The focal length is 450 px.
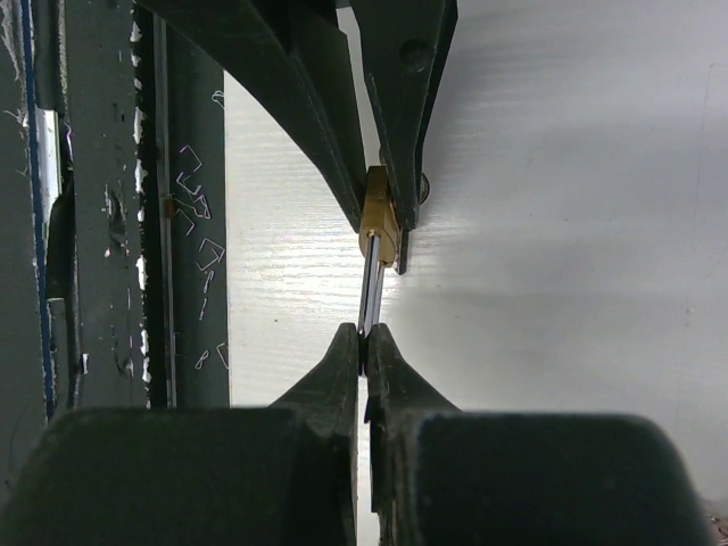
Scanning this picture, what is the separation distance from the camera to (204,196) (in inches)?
8.84

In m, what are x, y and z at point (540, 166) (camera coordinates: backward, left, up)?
(-0.172, -0.067, 0.043)

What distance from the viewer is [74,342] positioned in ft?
0.753

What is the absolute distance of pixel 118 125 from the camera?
21.2 cm

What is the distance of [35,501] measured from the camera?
0.031 m

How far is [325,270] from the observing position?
196 millimetres

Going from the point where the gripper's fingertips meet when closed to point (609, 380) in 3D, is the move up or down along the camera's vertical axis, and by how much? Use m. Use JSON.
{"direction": "down", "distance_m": 0.022}

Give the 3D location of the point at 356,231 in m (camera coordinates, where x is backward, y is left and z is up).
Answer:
(-0.166, 0.004, 0.017)

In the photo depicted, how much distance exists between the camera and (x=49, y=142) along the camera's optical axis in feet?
0.726

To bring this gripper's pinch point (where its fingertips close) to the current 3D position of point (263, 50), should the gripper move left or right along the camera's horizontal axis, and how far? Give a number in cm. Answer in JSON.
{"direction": "left", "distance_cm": 2.3}

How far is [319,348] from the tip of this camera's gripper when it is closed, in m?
0.057

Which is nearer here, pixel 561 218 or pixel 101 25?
pixel 561 218

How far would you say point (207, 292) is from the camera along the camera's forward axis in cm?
23.0

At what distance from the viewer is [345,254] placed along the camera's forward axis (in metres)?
0.194

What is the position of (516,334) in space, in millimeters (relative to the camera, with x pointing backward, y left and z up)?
(-180, -60, -23)

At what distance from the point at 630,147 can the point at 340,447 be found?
0.169 m

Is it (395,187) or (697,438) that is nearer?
(395,187)

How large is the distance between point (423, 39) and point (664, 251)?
0.418ft

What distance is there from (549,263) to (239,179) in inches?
5.45

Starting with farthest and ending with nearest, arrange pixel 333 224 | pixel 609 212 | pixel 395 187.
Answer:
pixel 333 224, pixel 609 212, pixel 395 187

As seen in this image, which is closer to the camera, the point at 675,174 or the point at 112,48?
the point at 675,174

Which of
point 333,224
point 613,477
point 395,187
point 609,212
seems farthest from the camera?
point 333,224

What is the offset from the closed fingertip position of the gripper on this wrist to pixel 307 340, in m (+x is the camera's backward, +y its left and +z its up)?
(-0.052, 0.027, -0.010)

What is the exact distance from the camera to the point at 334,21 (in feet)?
0.467

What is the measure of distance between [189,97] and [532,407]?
21.7 cm

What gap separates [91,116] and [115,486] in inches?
9.37

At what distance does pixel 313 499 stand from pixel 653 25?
0.636 feet
